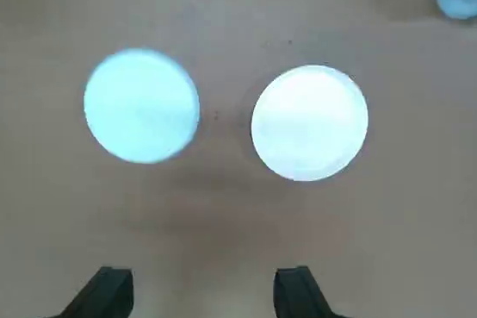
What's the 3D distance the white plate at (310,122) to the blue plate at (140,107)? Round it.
11 inches
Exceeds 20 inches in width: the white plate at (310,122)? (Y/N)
N
